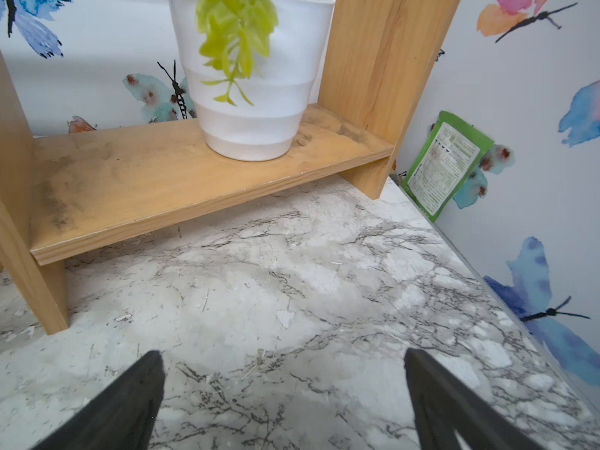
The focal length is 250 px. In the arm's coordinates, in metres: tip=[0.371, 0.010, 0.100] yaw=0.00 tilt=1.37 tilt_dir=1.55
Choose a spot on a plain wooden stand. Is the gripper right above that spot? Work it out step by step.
Plain wooden stand: at (189, 183)
Spot straight below the gripper: (262, 443)
Gap right in the picture ≈ -0.074 m
Gap up in the picture ≈ 0.136 m
Picture right, in the arm's axes = (cos(yaw), sin(yaw)) = (cos(0.00), sin(0.00)) = (1.000, 0.000)
Picture up, in the arm's axes = (-sin(yaw), cos(yaw)) = (0.000, 1.000)
Move = gap right · picture right + gap up · picture up = -0.074 · (1.000, 0.000) + 0.136 · (0.000, 1.000) = (-0.074, 0.136) m
Target = tip + move = (0.371, 0.010) + (-0.074, 0.136) = (0.297, 0.146) m
Length of the move = √((-0.074)² + 0.136²) = 0.155 m
Lined up (within 0.02 m)? 0.155 ≥ 0.02, so no
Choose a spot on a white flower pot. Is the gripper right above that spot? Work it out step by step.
White flower pot: at (251, 98)
Spot straight below the gripper: (262, 443)
Gap right in the picture ≈ -0.029 m
Gap up in the picture ≈ 0.162 m
Picture right, in the arm's axes = (cos(yaw), sin(yaw)) = (cos(0.00), sin(0.00)) = (1.000, 0.000)
Picture up, in the arm's axes = (-sin(yaw), cos(yaw)) = (0.000, 1.000)
Move = gap right · picture right + gap up · picture up = -0.029 · (1.000, 0.000) + 0.162 · (0.000, 1.000) = (-0.029, 0.162) m
Target = tip + move = (0.371, 0.010) + (-0.029, 0.162) = (0.342, 0.172) m
Length of the move = √((-0.029)² + 0.162²) = 0.165 m
Lined up (within 0.02 m)? 0.165 ≥ 0.02, so no
